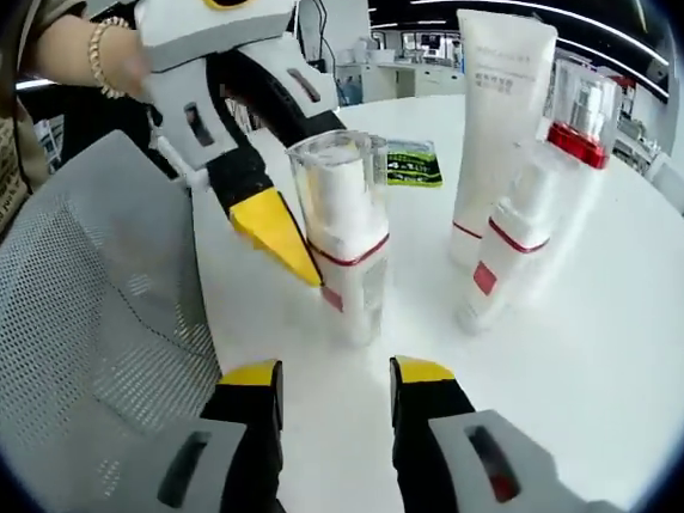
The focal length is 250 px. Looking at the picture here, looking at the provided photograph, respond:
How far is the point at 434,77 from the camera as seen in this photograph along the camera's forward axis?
2.12 metres

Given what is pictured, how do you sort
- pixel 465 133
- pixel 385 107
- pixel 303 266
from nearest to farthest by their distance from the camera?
1. pixel 303 266
2. pixel 465 133
3. pixel 385 107

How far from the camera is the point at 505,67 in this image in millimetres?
87

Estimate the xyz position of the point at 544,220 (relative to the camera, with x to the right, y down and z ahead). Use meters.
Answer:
(0.086, -0.014, 0.081)

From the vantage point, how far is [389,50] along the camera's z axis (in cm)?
265.8

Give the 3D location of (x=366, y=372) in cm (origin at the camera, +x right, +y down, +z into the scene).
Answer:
(1.5, 7.0, 13.9)

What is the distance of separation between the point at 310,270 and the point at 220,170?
2.19 inches

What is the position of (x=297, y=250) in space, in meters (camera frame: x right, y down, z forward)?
(-0.018, -0.002, 0.100)

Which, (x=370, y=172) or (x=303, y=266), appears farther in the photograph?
(x=303, y=266)

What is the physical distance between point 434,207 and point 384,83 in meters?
3.67

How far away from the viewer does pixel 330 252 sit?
0.10 meters

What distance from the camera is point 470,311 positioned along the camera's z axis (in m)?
0.13

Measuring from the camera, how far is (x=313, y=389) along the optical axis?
0.440 feet

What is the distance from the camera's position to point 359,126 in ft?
1.56

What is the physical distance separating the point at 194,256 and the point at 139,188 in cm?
12.5

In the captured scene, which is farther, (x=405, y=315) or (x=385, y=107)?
(x=385, y=107)

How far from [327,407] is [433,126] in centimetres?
52.5

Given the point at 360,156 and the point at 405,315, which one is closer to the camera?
the point at 360,156

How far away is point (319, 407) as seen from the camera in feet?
0.41

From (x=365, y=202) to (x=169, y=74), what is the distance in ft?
0.36

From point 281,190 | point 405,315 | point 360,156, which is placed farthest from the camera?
point 281,190

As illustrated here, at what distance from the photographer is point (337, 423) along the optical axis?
11.8 centimetres

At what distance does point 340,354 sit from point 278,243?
0.09m
